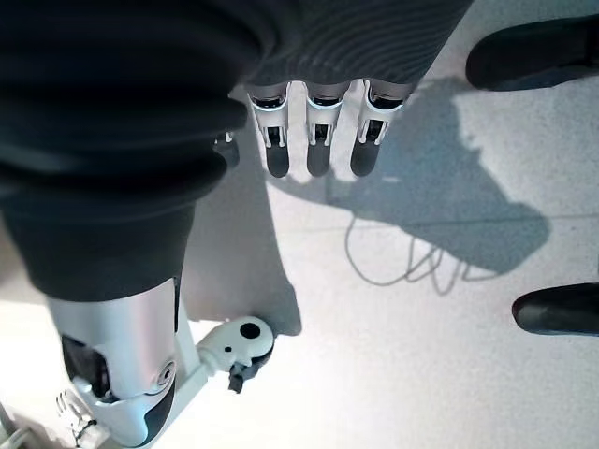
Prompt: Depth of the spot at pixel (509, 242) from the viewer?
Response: 42.2 cm

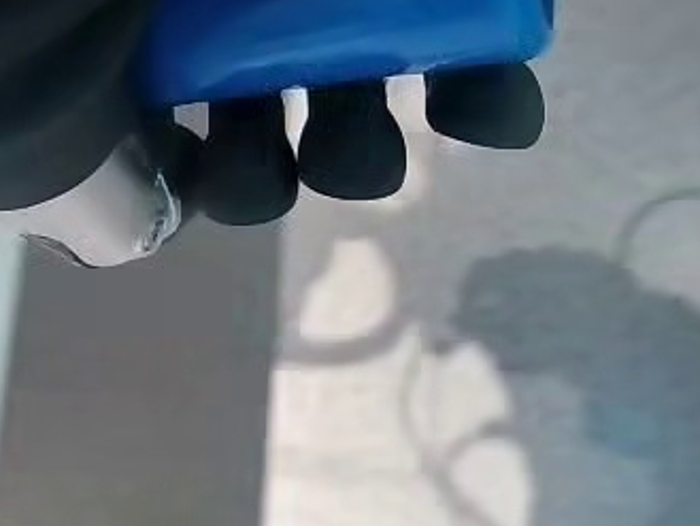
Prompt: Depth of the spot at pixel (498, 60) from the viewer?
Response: 8.2 cm

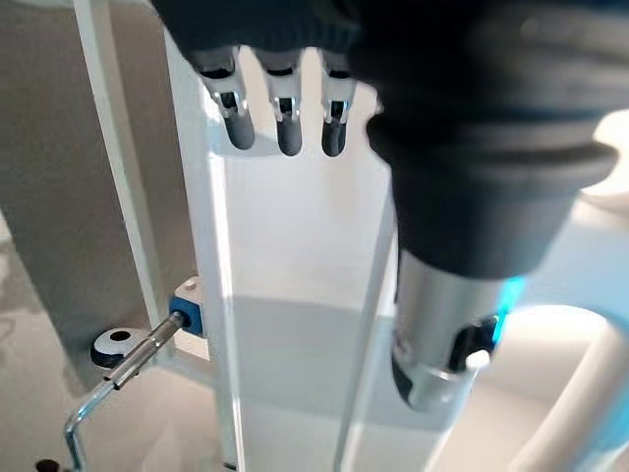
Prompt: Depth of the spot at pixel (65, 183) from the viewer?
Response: 48.6 cm

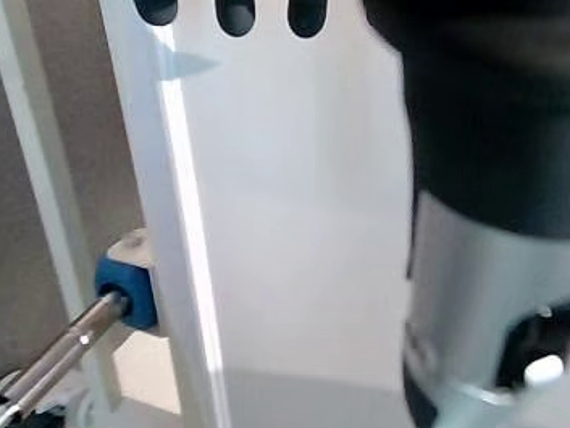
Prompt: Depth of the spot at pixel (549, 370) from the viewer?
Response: 7.8 cm

